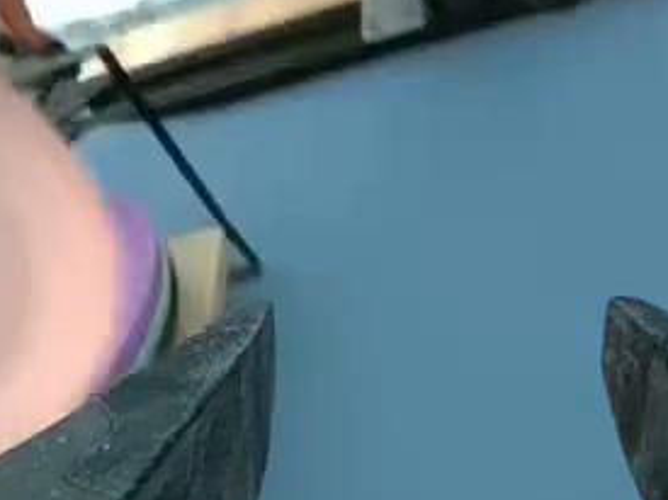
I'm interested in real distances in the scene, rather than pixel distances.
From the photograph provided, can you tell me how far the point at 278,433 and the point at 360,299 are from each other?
3.41 inches

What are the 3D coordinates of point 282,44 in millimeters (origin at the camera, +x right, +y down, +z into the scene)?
(-41, -168, 636)

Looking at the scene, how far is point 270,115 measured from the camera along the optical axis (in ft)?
1.961

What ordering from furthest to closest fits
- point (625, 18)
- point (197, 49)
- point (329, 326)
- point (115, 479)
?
point (197, 49), point (625, 18), point (329, 326), point (115, 479)

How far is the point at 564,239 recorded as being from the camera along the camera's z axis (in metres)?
0.421

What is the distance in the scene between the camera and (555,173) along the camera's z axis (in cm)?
45.5

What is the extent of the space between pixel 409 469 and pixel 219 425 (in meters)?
0.309

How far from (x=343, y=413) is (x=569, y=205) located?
170 mm

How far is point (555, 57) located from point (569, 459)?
0.956ft

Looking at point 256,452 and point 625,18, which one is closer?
point 256,452

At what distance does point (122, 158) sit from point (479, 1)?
0.984 ft

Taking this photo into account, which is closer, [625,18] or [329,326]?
[329,326]

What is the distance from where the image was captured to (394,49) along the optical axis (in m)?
0.596

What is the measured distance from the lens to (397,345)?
419mm

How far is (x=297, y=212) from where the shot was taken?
20.27 inches

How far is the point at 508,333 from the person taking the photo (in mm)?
397

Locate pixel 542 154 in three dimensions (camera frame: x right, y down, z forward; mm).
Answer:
(127, -58, 468)

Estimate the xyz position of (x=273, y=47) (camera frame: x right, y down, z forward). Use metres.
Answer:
(-0.049, -0.166, 0.638)

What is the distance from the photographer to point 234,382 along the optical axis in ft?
0.268

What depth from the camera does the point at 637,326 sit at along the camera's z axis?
9.7 centimetres

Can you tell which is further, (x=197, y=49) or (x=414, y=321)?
(x=197, y=49)

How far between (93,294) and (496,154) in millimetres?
255

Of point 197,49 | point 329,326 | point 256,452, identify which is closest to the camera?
point 256,452
